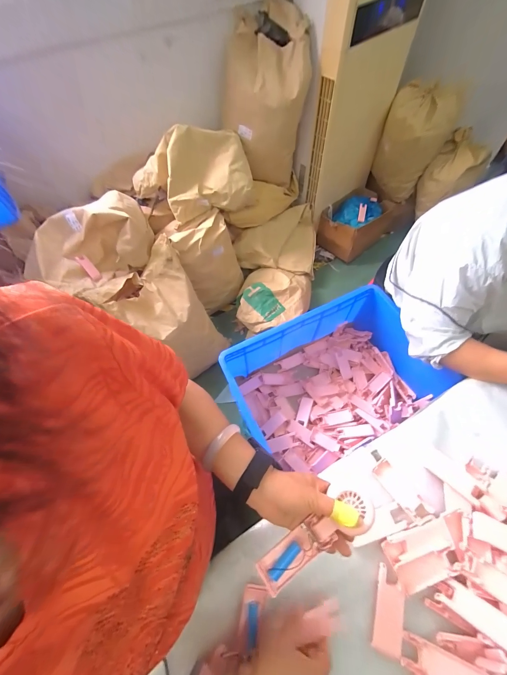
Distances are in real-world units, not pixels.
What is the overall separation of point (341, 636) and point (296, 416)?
45.9 cm

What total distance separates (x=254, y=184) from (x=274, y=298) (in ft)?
1.91

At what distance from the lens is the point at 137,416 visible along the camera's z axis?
230 millimetres

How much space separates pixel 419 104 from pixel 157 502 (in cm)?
188.3

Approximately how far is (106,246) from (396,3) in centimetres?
160.3

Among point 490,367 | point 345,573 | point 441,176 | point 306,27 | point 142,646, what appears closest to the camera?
point 142,646

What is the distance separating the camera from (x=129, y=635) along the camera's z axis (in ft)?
0.71

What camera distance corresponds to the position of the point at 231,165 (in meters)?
1.17

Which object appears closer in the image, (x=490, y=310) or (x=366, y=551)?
(x=366, y=551)

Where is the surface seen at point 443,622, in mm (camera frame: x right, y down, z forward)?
(282, 425, 390)

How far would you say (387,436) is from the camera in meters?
0.53

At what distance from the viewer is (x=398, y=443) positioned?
1.685 feet

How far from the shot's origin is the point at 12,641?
0.495ft

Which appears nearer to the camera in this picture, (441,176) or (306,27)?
(306,27)

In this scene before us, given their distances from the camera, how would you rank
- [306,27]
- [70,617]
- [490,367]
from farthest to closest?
[306,27] > [490,367] > [70,617]

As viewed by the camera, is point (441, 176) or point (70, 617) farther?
point (441, 176)

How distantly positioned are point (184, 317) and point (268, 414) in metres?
0.54

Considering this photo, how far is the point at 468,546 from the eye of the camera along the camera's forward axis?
1.358 ft

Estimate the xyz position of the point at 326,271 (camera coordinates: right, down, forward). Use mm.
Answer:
(466, -422, 1664)

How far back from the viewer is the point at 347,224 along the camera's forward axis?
1583 millimetres

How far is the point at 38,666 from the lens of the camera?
0.552 feet

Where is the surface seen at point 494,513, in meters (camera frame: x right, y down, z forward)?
(0.402, 0.294, 0.436)

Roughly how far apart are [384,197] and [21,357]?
2.05 metres
